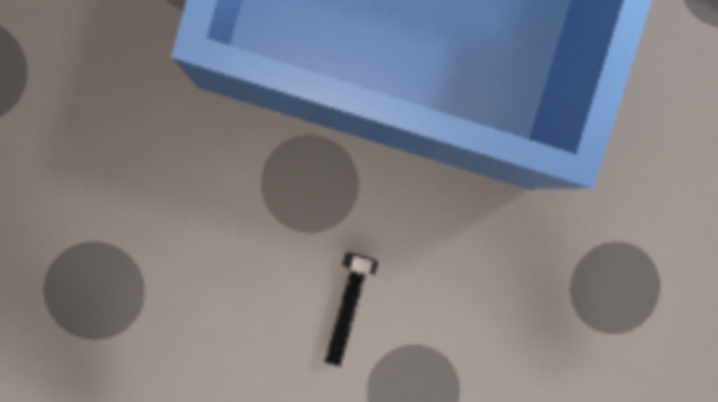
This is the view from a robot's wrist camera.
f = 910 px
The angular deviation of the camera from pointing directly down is 4°.
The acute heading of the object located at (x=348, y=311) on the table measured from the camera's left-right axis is 74°.
